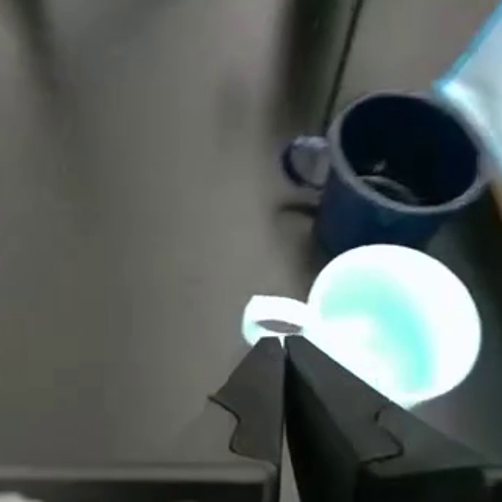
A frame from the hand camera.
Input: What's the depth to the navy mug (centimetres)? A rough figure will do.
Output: 39
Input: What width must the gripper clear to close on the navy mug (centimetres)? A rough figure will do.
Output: 12
